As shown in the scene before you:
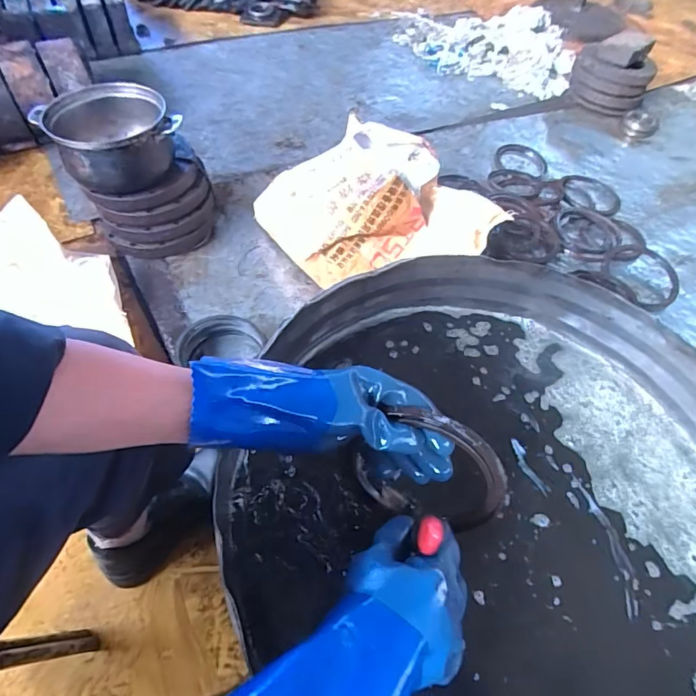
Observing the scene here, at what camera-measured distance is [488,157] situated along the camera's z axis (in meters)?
1.163

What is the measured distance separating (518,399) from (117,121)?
2.831 ft

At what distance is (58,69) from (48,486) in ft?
3.434

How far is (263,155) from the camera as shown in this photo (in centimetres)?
115.9

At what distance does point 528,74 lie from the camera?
4.372 feet

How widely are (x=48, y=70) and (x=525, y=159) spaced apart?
1131 millimetres

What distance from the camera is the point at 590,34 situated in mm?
1424

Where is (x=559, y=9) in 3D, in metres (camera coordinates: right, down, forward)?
(0.670, -1.070, 1.480)

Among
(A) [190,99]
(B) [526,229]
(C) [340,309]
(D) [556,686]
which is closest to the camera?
(D) [556,686]

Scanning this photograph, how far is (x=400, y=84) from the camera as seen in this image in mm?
1315

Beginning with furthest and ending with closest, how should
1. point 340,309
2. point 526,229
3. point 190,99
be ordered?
1. point 190,99
2. point 526,229
3. point 340,309

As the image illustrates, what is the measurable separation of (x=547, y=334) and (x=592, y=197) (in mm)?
723

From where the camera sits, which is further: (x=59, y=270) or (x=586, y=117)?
(x=586, y=117)

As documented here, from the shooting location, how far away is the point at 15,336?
303 millimetres

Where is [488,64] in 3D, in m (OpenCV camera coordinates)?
(0.402, -0.813, 1.341)

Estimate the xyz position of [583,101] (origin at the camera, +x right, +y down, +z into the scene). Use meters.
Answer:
(0.634, -0.664, 1.260)

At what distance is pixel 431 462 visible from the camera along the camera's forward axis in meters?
0.394

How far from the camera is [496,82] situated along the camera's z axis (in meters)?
1.333

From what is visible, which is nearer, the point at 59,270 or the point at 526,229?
the point at 59,270

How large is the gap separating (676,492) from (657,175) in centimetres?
99.4

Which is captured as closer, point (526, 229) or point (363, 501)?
point (363, 501)

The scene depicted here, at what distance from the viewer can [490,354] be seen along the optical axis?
592 mm

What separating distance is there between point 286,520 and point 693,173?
1343mm
